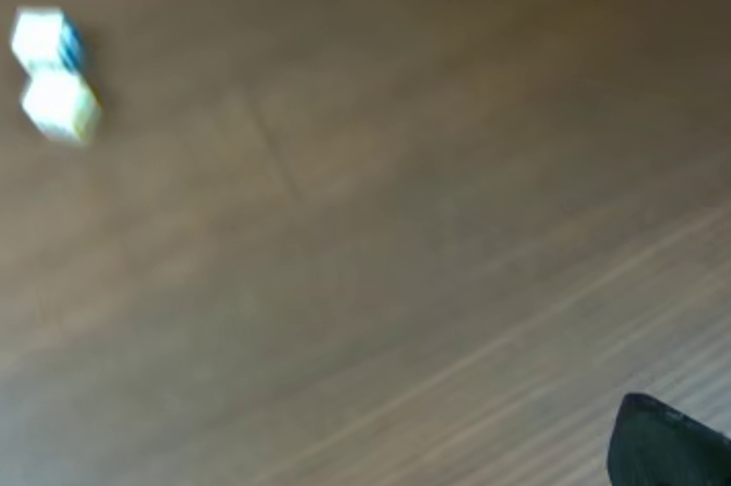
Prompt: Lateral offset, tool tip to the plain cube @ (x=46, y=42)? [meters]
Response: left by 0.161

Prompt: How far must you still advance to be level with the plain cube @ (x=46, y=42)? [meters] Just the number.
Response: 0.358

